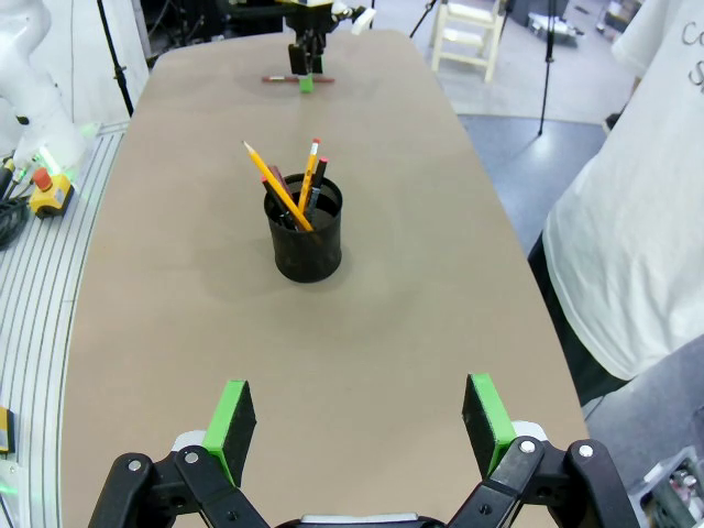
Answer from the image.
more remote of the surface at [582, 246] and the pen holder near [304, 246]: the surface at [582, 246]
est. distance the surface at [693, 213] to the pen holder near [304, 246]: 457 mm
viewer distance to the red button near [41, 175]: 618 mm
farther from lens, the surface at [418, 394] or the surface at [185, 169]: the surface at [185, 169]
